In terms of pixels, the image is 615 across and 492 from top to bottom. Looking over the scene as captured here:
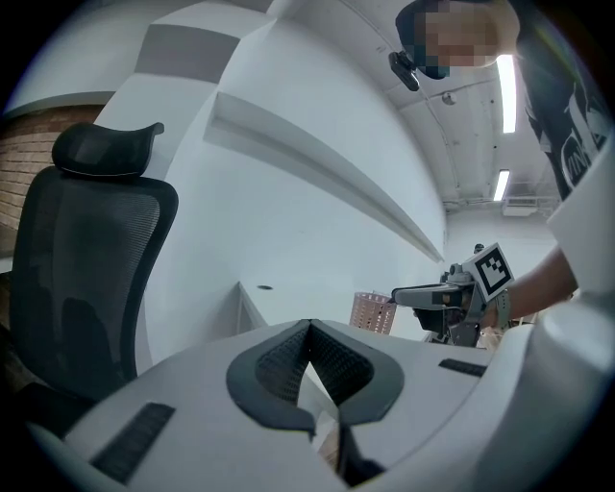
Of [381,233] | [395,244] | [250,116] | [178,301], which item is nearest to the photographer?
[178,301]

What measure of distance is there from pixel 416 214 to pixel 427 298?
67.99 inches

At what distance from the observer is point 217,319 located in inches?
21.37

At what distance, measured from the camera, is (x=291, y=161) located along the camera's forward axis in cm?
71.7

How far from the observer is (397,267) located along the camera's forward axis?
4.936 ft

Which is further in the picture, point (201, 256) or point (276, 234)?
point (276, 234)

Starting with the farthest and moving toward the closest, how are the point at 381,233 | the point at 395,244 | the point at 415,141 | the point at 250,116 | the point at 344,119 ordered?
the point at 415,141, the point at 395,244, the point at 381,233, the point at 344,119, the point at 250,116

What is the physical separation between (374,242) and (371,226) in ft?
0.480

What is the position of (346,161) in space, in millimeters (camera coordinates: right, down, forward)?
(223, -482, 751)

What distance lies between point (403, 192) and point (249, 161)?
133.5cm

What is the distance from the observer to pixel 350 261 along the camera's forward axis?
101.0cm

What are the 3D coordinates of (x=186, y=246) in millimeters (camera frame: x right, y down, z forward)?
(-475, 4, 476)

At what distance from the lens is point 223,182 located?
1.782 feet

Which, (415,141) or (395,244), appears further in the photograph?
(415,141)

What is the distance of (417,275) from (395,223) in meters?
1.257

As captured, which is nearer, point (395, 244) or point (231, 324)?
point (231, 324)

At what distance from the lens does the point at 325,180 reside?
853mm

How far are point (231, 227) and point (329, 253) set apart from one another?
571 mm

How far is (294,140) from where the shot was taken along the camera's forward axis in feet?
2.120

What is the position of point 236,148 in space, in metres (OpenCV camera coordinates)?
(-0.326, -0.449, 0.558)

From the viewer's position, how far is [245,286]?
1.734ft

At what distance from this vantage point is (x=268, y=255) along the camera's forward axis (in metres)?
0.674

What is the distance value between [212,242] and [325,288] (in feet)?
2.041
